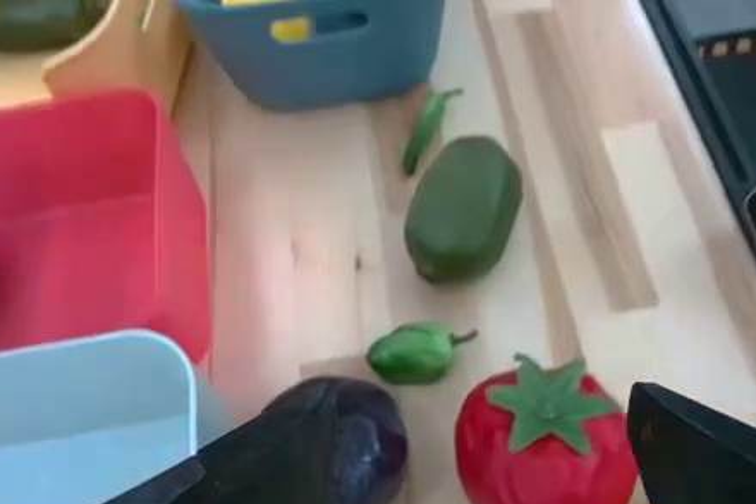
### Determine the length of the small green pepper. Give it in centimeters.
Along its longest axis, the small green pepper measures 3.9 cm.

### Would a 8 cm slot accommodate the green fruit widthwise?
Yes

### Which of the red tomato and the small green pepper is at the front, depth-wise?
Between the red tomato and the small green pepper, the one more in the foreground is the red tomato.

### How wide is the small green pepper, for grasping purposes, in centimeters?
The small green pepper measures 2.8 cm across.

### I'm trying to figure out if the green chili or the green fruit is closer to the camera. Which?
Weighing the green chili against the green fruit for camera distance, the nearer is the green fruit.

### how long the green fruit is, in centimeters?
Based on the photo, the length of the green fruit is estimated at 7.3 cm.

